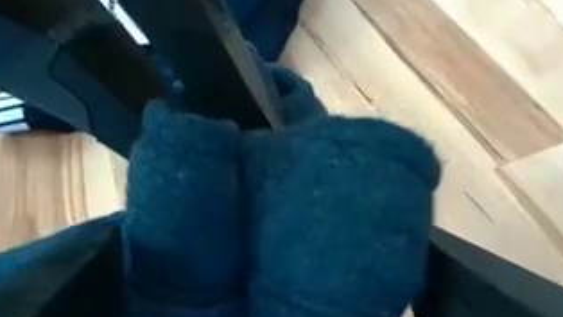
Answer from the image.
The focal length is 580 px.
Tell me if the point at [259, 88] is beyond 20cm from the camera.
no
Could you estimate how far the point at [531, 20] is from the camera? Round it.
35cm
Judging from the image, how far is the point at [440, 262] from the point at [531, 20]? Round it.
30cm
How far is the point at [223, 52] from where the picture was taken? Round it.
10cm
What margin of depth does the point at [467, 228] have over the point at [440, 262]? Round it.
17cm
Compare the depth of the point at [450, 31] and the point at [502, 231]. Which is farther?
the point at [450, 31]
Between the point at [223, 52] and the point at [502, 231], what's the distance? Round it.
20cm
